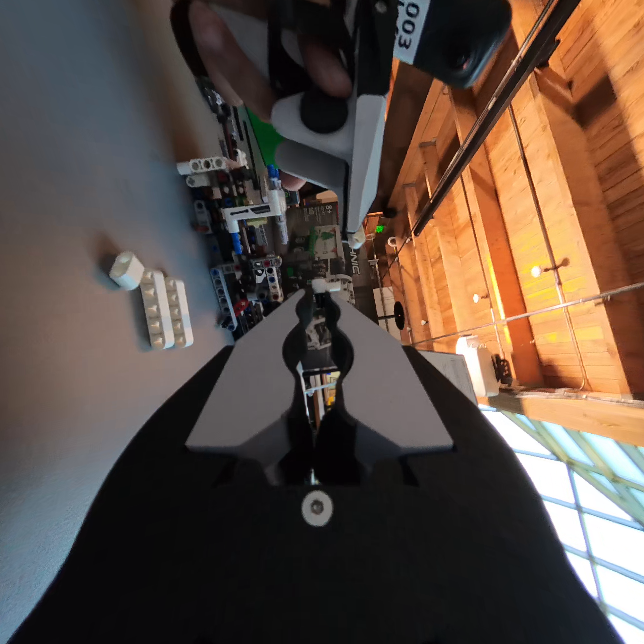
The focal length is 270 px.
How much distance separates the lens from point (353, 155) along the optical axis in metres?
0.141

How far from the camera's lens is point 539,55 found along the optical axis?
7.995 feet

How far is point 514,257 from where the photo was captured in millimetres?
3647

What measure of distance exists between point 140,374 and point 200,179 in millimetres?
144

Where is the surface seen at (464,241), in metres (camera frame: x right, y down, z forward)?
(2.519, -1.431, 4.792)

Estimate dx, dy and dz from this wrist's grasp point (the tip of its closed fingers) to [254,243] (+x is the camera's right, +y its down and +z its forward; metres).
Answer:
(-0.062, -0.057, 0.096)

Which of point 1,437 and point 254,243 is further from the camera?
point 254,243

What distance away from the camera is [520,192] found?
3.380 m

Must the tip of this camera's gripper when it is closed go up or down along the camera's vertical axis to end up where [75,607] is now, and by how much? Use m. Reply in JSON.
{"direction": "down", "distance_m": 0.057}

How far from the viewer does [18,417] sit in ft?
0.235

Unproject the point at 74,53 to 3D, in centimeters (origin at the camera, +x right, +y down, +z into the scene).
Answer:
(-9.9, -10.7, 10.8)

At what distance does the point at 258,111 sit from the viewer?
180mm

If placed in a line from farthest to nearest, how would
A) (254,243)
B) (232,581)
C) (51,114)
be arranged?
(254,243) → (51,114) → (232,581)

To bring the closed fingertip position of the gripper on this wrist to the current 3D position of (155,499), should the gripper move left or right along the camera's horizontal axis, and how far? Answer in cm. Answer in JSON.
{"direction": "left", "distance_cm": 3.3}

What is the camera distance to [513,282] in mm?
3613

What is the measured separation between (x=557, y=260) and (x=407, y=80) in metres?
3.434

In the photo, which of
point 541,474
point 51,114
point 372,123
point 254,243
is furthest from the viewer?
point 541,474

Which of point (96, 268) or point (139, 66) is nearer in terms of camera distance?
point (96, 268)

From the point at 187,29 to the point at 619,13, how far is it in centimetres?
386.5

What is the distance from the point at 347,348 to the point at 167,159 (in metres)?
0.172

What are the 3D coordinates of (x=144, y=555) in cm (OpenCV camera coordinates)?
(-2.9, 3.8, 4.4)

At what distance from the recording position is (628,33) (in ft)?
6.870

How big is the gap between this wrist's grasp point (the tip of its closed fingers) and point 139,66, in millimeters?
165

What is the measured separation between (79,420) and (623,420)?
3.044 m

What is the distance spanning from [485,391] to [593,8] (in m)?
3.613

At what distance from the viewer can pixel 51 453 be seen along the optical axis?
0.079m

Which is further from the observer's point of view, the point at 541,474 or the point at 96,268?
the point at 541,474
